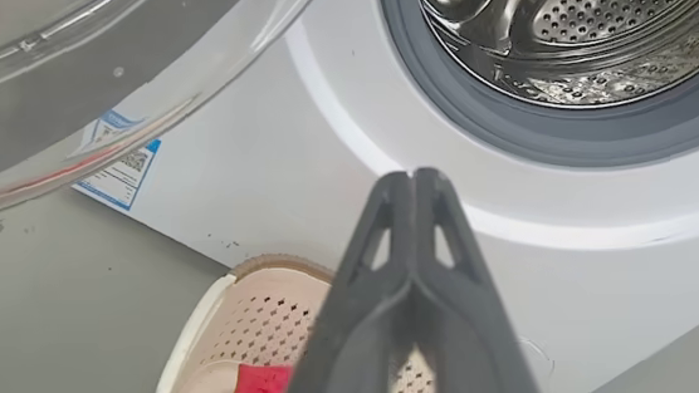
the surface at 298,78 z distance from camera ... 51.9 centimetres
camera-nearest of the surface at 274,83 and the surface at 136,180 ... the surface at 274,83
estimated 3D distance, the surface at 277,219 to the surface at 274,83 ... 15.4 centimetres
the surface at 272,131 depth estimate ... 55.9 centimetres
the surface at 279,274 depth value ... 57.3 centimetres
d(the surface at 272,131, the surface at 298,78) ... 6.3 centimetres
